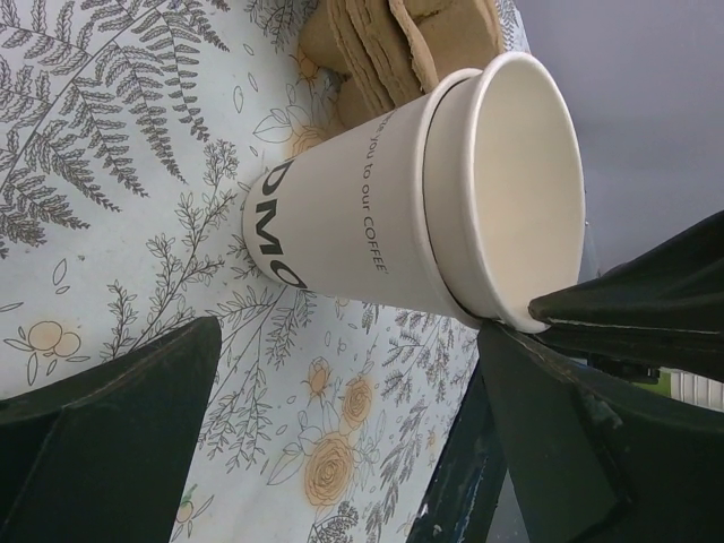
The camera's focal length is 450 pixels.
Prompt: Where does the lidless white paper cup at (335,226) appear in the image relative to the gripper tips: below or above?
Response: above

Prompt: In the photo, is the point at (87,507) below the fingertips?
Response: yes

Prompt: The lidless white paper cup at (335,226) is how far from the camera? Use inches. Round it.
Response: 6

